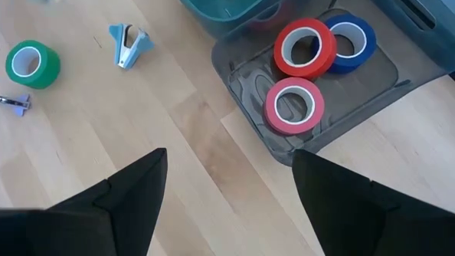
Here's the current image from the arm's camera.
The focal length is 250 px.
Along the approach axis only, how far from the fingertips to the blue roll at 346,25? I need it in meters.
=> That'd be 0.202 meters.
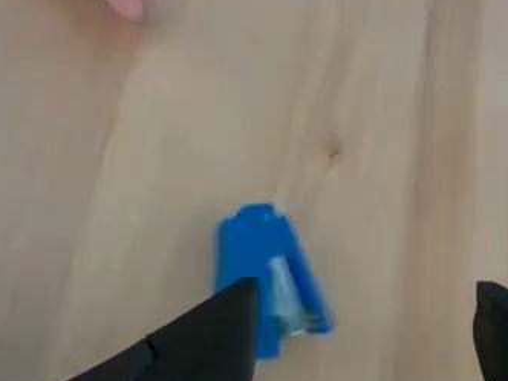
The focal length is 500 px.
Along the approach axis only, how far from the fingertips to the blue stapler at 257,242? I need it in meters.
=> That'd be 0.019 meters.
